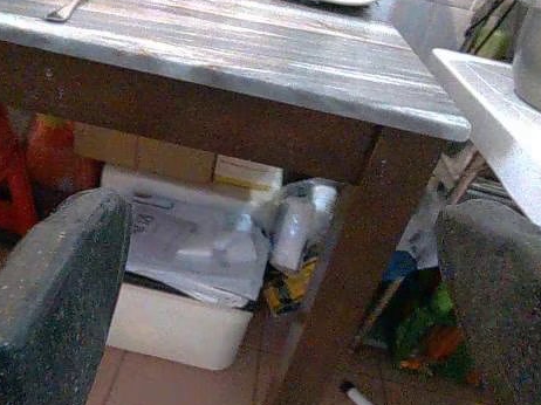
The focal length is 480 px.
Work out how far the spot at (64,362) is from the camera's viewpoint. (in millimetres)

It's roughly 68 mm from the lens.

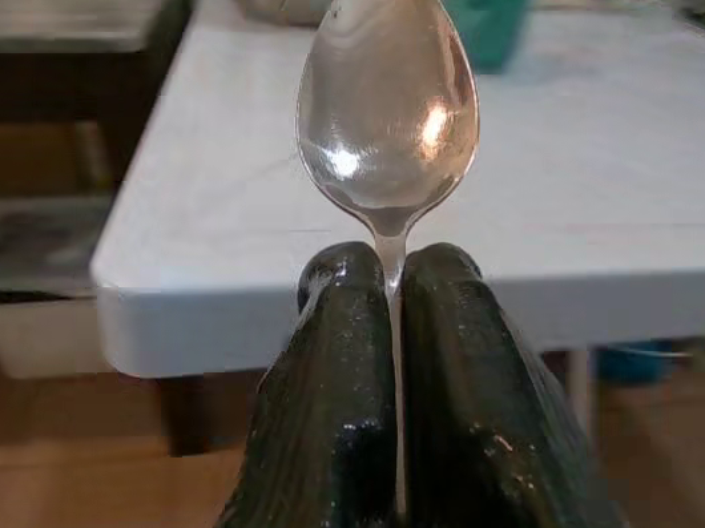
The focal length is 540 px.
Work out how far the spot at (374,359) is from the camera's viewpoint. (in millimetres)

It's roughly 65 mm from the lens.

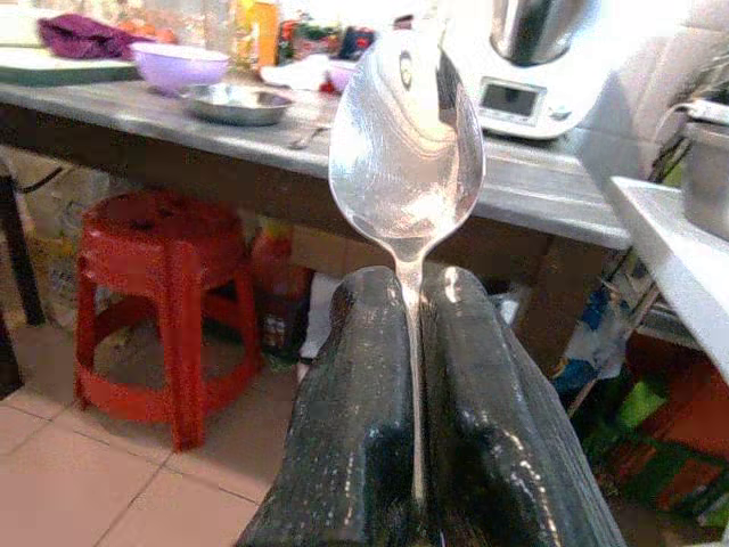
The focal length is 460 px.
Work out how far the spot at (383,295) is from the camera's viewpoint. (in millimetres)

It's roughly 83 mm from the lens.

